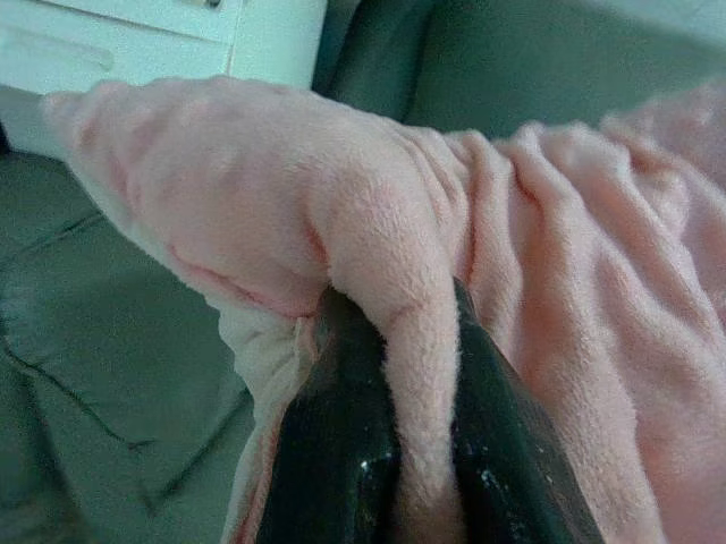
What's the camera depth reading for the spot at pixel (271, 349)? Give it in cm. Approximately 12.2 cm.
How far apart, point to point, are the spot at pixel (454, 185) and the spot at pixel (174, 238)? Give it in cm. It's about 7.2 cm.
What's the depth to the spot at pixel (577, 458)? Give it in cm. It's about 7.4 cm away.
How far back from the lens is the spot at pixel (454, 151)? Give it in cm. Close to 14.1 cm.
I'd like the distance from the camera to the spot at pixel (454, 185). Give it in cm. The camera is 12.3 cm from the spot at pixel (454, 185).
Between the spot at pixel (233, 154) and the spot at pixel (271, 349), how far is it? Give it in cm. Roughly 5.1 cm.
